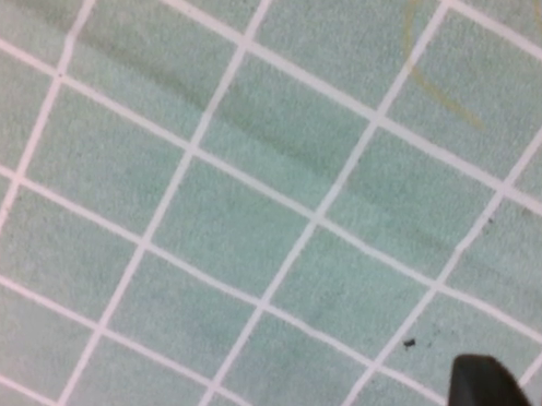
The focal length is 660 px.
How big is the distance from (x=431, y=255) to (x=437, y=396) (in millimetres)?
57

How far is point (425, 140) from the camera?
21.2 cm

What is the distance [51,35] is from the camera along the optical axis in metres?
0.215

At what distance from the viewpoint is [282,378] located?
24.6cm

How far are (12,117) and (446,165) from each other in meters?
0.143

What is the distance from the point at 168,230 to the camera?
0.231m

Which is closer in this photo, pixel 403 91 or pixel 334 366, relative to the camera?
pixel 403 91

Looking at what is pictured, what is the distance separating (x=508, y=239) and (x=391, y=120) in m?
0.056

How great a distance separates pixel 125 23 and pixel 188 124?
0.036 metres

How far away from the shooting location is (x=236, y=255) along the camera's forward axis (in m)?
0.232

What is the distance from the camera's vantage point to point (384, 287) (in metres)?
0.229

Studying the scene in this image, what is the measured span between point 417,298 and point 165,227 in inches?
3.60

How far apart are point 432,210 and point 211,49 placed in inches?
3.47

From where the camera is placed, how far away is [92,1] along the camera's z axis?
0.691 ft

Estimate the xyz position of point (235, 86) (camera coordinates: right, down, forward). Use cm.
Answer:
(-1.1, -3.7, 21.3)

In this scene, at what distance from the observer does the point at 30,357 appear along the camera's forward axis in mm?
254

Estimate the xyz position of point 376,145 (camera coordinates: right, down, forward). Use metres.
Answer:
(0.034, -0.019, 0.214)

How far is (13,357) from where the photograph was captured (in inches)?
10.02

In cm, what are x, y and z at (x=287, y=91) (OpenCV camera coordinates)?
(0.5, -3.6, 21.2)

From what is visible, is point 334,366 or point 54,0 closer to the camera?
point 54,0
